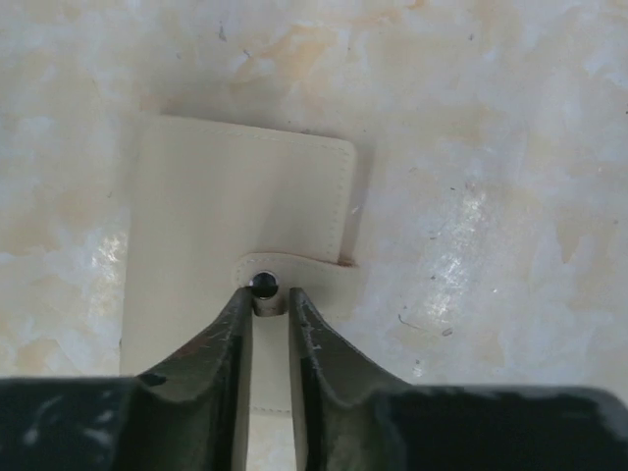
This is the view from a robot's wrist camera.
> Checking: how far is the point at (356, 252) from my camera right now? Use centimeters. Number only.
16.1
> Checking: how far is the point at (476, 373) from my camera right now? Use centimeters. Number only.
16.5
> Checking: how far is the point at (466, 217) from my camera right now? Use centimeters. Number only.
15.7
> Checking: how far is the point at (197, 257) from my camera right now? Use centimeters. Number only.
16.1
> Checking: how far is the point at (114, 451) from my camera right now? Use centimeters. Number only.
2.9
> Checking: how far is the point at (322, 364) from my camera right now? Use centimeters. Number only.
8.2
